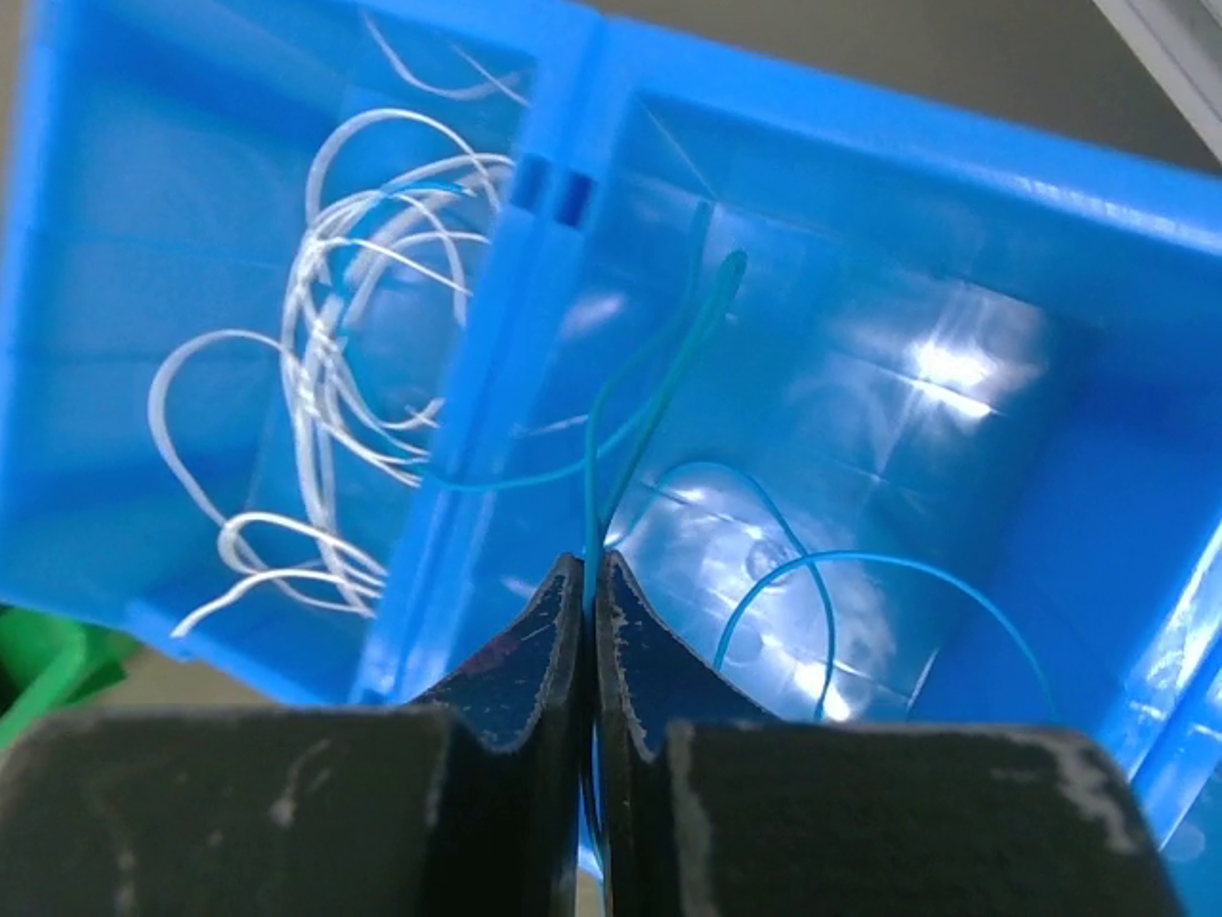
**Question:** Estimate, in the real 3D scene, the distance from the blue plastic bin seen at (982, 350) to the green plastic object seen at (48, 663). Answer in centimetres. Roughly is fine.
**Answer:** 45 cm

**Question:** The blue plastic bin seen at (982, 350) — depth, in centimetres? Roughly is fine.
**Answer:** 24 cm

